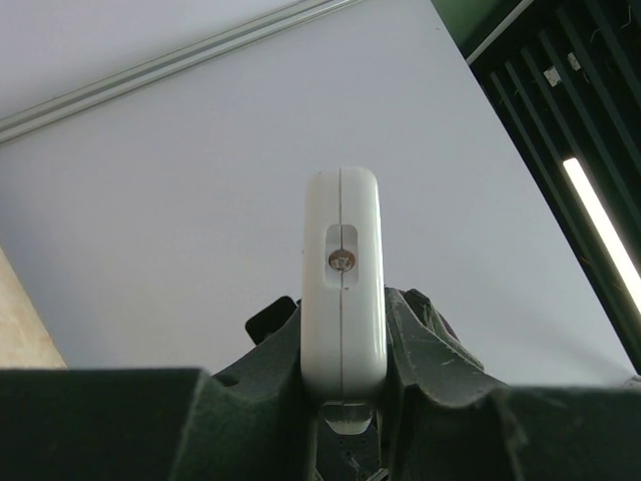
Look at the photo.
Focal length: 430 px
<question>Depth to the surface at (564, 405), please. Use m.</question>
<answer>Roughly 0.033 meters from the viewpoint.</answer>
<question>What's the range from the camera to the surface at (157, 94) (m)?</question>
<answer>It's 0.827 meters away.</answer>
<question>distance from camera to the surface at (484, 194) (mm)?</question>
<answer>885 millimeters.</answer>
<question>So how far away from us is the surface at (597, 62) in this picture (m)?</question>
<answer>1.828 meters or so.</answer>
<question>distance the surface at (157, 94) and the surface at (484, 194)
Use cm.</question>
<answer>The distance is about 67.1 centimeters.</answer>
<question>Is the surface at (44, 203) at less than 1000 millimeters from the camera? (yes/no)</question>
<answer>Yes.</answer>
